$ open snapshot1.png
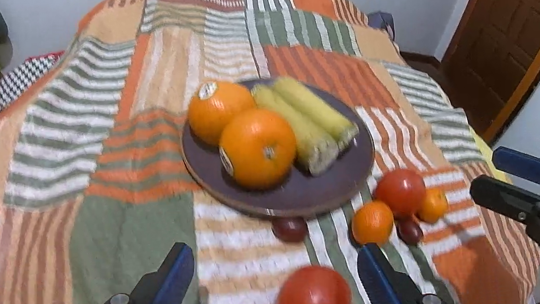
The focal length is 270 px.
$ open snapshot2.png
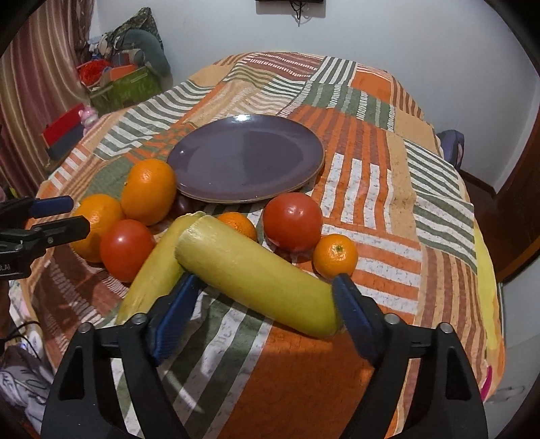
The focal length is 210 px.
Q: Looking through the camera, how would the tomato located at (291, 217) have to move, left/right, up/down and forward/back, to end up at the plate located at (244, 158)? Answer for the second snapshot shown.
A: left by 42 millimetres; up by 75 millimetres; forward by 100 millimetres
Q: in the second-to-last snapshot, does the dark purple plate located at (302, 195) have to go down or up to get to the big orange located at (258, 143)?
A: up
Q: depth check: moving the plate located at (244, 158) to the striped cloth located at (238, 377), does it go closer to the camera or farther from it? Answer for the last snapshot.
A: closer
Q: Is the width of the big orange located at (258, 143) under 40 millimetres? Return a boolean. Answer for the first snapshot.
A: false
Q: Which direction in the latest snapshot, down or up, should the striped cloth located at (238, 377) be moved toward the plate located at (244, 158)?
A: up
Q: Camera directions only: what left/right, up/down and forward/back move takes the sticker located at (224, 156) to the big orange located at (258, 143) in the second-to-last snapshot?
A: right by 26 millimetres; up by 8 millimetres; back by 4 millimetres
